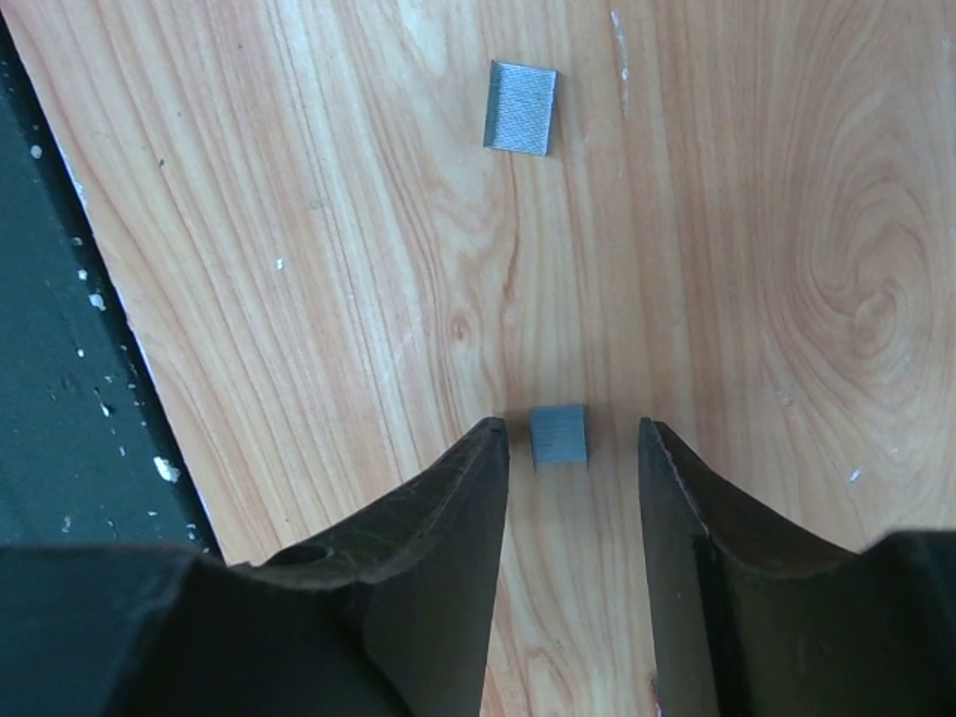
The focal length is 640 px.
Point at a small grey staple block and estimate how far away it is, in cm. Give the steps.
Position in the image: (522, 85)
Edges: (514, 150), (524, 66)
Apparent span = sqrt((524 - 514)^2 + (150 - 66)^2) = 85 px
True span: about 1.6 cm
Distance = focal length * true span / apparent span = 640 * 1.6 / 85 = 12.0 cm
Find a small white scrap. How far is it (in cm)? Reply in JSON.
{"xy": [169, 471], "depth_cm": 15.5}
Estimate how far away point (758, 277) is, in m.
0.14
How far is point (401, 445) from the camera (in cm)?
15.3
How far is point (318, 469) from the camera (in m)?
0.16
